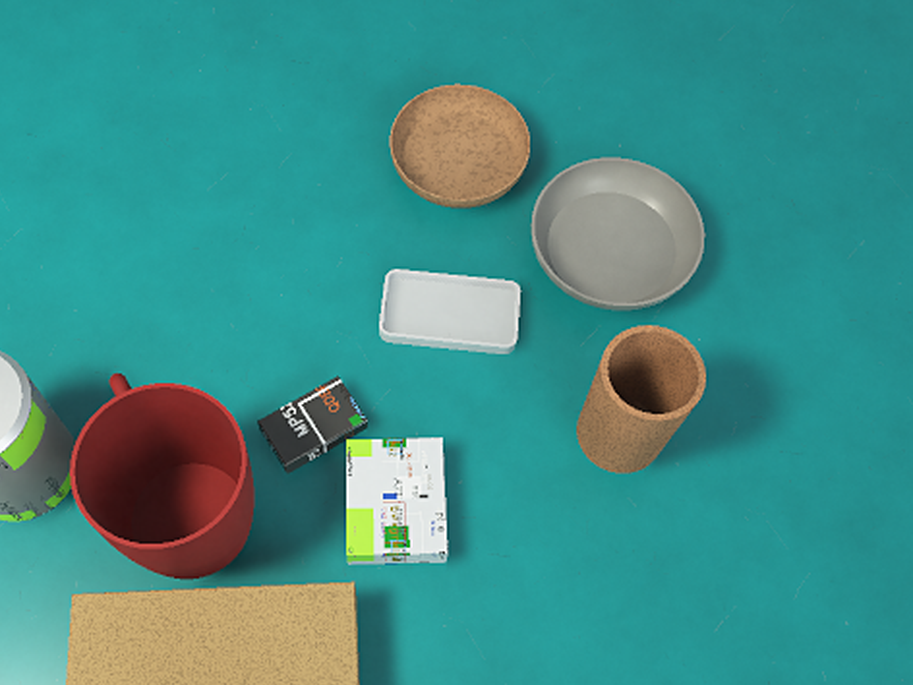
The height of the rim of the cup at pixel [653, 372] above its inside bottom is 9.3 centimeters.
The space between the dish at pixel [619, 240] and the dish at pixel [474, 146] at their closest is 2.0 centimeters.
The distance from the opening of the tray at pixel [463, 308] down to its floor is 0.9 centimeters.
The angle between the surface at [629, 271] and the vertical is 90 deg.
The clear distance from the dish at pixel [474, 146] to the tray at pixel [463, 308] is 5.1 centimeters.
